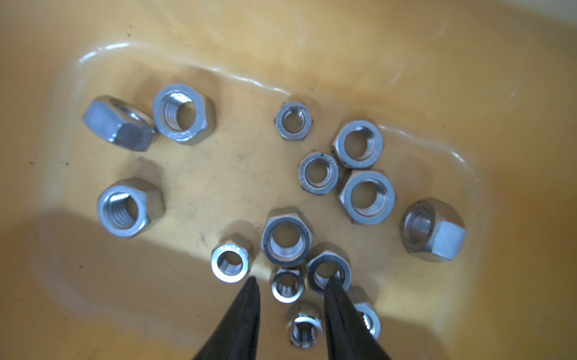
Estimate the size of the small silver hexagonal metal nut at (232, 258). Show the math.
Physical span ≈ 1.9 cm
Opposite edges: (218, 245), (247, 273)
Span in the image = √((247 - 218)² + (273 - 245)²) = 40 px
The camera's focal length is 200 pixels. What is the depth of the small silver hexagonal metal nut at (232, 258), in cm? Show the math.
Distance from the camera = focal length · physical span / span in the image = 200 · 1.9 / 40 = 9.5 cm
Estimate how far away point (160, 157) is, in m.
0.101
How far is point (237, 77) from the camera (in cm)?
9.7
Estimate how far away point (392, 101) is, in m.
0.092
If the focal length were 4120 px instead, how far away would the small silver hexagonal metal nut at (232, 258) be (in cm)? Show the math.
Distance from the camera = focal length · physical span / span in the image = 4120 · 1.9 / 40 = 195.7 cm
